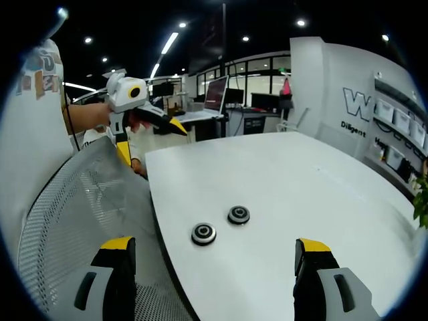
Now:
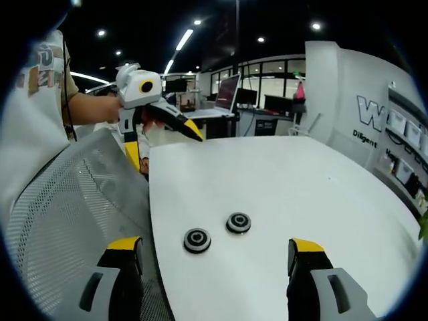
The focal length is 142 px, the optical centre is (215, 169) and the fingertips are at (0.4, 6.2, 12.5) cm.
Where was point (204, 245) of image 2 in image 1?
[210, 237]
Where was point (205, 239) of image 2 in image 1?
[211, 232]
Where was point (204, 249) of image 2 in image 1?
[211, 241]
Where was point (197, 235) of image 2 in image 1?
[204, 228]
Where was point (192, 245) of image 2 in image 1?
[199, 238]
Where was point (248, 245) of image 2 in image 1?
[249, 236]
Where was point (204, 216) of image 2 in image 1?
[206, 211]
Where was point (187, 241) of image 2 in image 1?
[195, 235]
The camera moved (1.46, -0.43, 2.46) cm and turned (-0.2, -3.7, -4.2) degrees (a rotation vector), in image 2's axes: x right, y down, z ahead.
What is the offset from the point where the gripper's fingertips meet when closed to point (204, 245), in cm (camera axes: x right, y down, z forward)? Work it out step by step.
In image 1: (210, 237)
Lens distortion: too large to triangulate
Depth ~ 19.1 cm
Right of the camera ~ -1.7 cm
Down from the camera ~ 11.4 cm
Offset = (right, down, depth) - fingertips = (-1.7, 11.4, 19.1) - (0.4, 6.2, 12.5) = (-2.1, 5.2, 6.6) cm
Between the fingers? no
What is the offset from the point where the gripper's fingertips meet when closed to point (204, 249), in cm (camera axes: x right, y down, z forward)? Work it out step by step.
In image 1: (211, 241)
Lens distortion: large, but it has little effect on this depth
Without the rotation = (211, 241) rotated by (0.2, 3.7, 4.2) degrees = (215, 240)
Parallax in x = 215 - 204 = 11 px
Pixels from centre = 215 - 215 = 0 px
Depth = (focal length * move right - pixels from centre * move ahead) / parallax = (142 * 1.46 - 0 * 2.46) / 11 = (207.32 - 0) / 11 = 207.32 / 11 = 18.8 cm
Right of the camera ~ -1.6 cm
Down from the camera ~ 12.0 cm
Offset = (right, down, depth) - fingertips = (-1.6, 12.0, 18.8) - (0.4, 6.2, 12.5) = (-2.0, 5.8, 6.3) cm
Between the fingers? no
